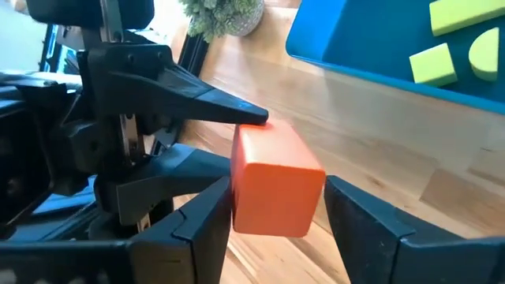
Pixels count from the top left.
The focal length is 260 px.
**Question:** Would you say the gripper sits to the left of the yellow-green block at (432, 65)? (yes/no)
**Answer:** Yes

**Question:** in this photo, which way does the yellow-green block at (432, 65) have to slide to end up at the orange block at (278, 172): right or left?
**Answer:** Left

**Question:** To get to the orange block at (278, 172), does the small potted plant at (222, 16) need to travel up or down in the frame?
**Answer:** Down

